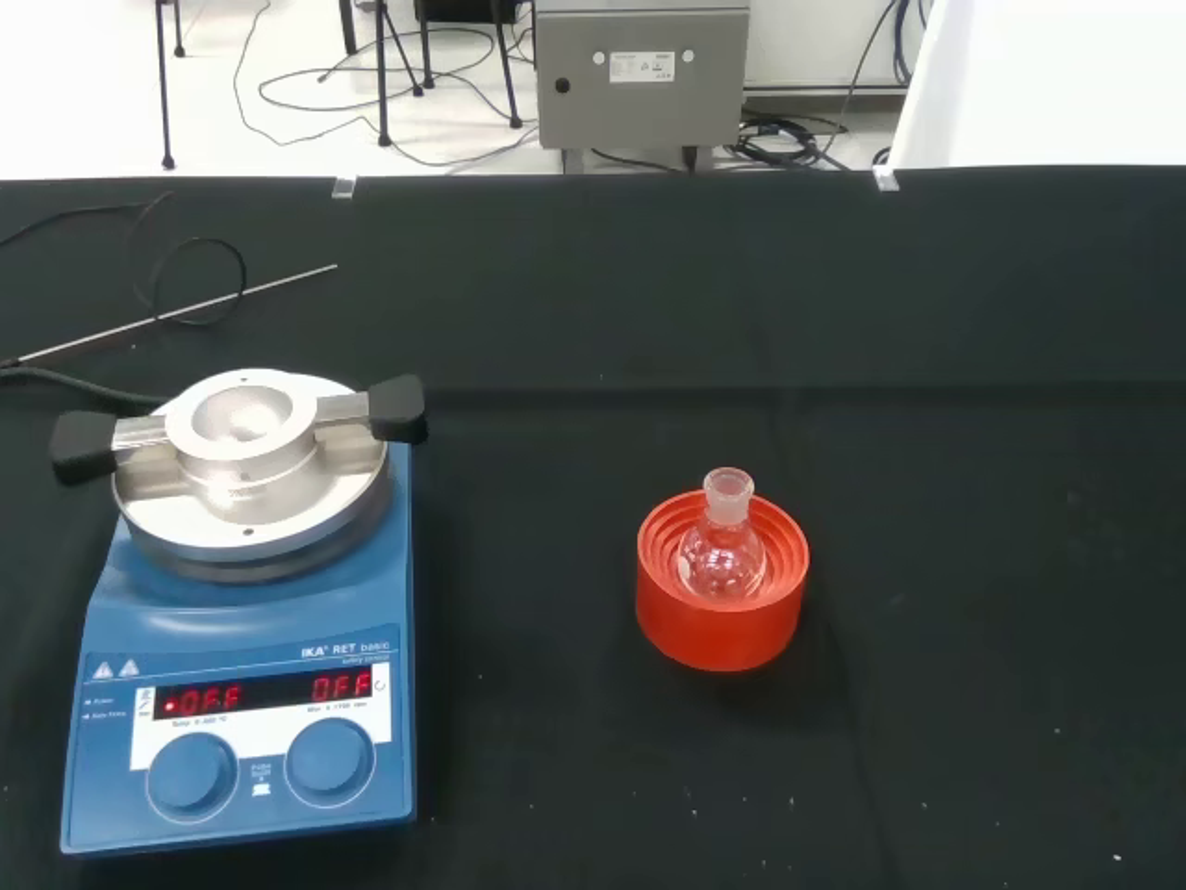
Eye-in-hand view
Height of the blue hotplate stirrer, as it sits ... 0.12 m
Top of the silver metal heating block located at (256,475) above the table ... 0.12 m
